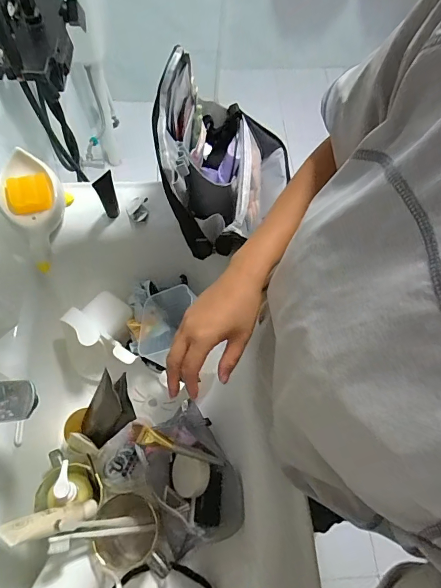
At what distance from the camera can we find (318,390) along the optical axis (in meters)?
0.267

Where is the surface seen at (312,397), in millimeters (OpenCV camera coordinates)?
(65, 73, 272)

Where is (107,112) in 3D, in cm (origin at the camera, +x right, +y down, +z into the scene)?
(-52.2, -83.2, 172.4)

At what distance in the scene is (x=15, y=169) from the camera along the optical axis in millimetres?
593

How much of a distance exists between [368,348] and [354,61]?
2.658 m

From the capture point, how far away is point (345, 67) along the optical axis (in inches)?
93.85

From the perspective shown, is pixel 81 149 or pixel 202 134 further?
pixel 81 149

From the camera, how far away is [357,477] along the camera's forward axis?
0.836ft

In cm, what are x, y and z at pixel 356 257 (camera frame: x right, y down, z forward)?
(8.9, -2.5, 25.6)

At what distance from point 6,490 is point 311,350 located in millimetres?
492

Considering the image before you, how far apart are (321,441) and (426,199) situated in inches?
6.84

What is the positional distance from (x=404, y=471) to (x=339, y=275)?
0.123 m

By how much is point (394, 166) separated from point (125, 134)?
1.887 m

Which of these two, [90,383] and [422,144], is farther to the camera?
[90,383]

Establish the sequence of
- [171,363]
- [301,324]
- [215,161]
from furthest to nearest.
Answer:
[215,161] > [171,363] > [301,324]

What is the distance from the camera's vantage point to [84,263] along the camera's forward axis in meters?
0.622

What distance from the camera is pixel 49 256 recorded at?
1.940ft

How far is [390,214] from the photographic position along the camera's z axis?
0.773 ft

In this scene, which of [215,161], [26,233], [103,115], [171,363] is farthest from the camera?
[103,115]

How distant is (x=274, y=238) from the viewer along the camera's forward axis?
15.62 inches

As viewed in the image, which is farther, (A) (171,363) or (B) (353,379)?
(A) (171,363)

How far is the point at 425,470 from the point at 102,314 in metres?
0.517

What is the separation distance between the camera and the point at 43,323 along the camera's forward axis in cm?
60.7
